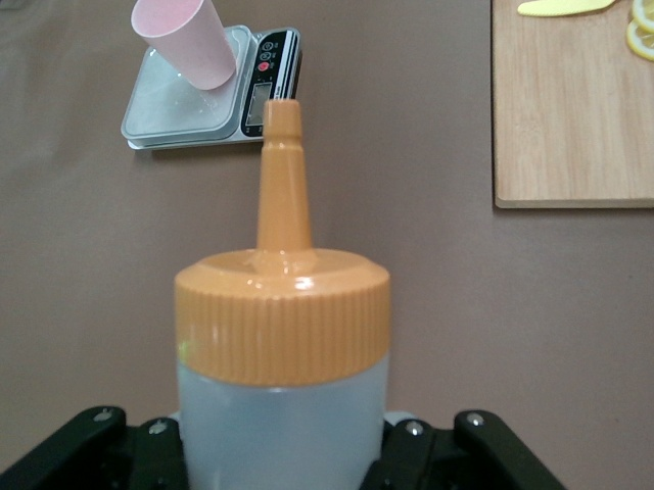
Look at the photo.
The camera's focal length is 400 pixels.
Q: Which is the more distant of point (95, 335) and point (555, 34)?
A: Point (95, 335) is further away.
